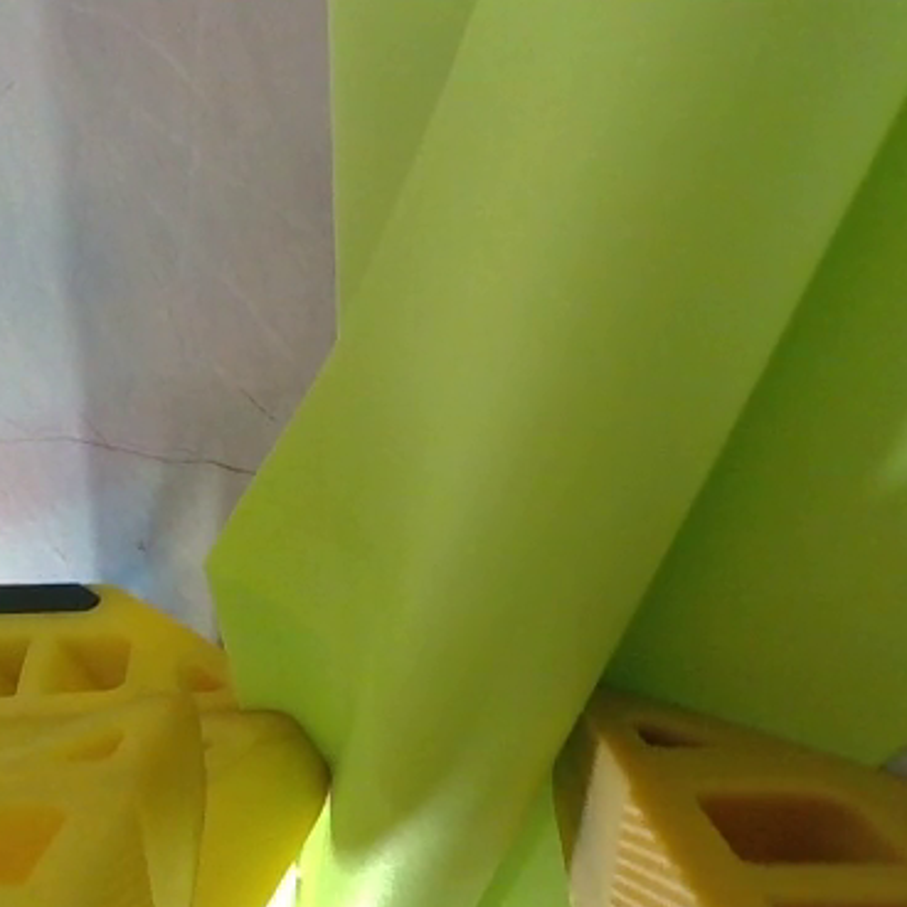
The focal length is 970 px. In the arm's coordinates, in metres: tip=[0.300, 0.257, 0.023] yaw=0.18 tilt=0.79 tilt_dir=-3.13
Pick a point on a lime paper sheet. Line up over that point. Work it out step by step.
Lime paper sheet: pixel (711, 8)
Spot straight below the gripper: (405, 727)
Gap right in the image ≈ 0.025 m
Gap up in the image ≈ 0.066 m
Image right, in the arm's axes = (cos(yaw), sin(yaw)) = (cos(0.18), sin(0.18)) = (0.984, 0.179)
Image up, in the arm's axes = (-sin(yaw), cos(yaw)) = (-0.179, 0.984)
Move = gap right × image right + gap up × image up = 0.025 × (0.984, 0.179) + 0.066 × (-0.179, 0.984) = (0.013, 0.069) m
Target = tip + move = (0.300, 0.257) + (0.013, 0.069) = (0.313, 0.326) m
Length of the move = √(0.013² + 0.069²) = 0.070 m
Lined up before moving (within 0.02 m)? 0.070 ≥ 0.02, so no
